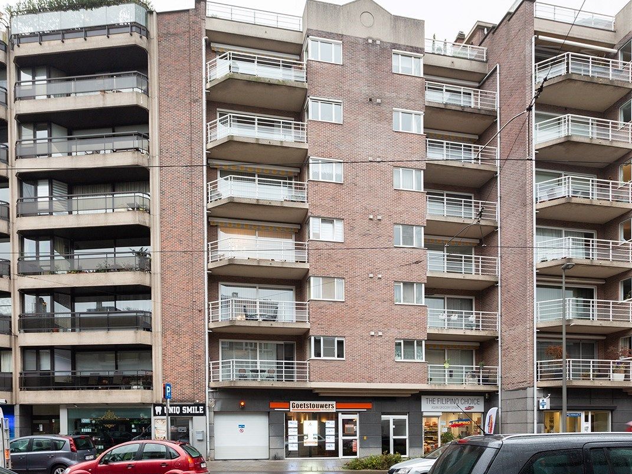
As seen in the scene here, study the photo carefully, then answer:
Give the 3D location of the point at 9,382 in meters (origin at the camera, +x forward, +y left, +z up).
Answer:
(32.51, 13.98, -6.65)

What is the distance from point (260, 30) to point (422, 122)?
9.01 meters

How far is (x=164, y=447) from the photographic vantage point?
18538 mm

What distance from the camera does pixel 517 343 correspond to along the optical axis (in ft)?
108

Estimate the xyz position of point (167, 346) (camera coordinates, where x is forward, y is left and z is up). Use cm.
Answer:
(3166, 662, -489)

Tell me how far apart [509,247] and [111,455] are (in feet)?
72.3

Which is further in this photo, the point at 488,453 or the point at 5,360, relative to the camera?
the point at 5,360

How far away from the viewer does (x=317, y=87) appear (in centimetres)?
3337

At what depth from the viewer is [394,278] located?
3312cm

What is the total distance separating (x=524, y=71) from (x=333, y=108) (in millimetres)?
9139

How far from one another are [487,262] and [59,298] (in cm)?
2083

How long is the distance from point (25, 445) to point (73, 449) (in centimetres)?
158

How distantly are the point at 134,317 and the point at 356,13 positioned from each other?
1783 centimetres

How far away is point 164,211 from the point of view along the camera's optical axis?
32259 millimetres

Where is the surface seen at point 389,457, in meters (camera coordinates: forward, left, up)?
(27.44, -2.83, -8.50)

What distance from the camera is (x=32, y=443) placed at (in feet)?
77.7

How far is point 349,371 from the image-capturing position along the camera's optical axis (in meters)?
31.9

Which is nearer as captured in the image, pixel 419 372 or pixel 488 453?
pixel 488 453

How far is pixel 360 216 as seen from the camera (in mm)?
33071

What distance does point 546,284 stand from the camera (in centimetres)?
3410
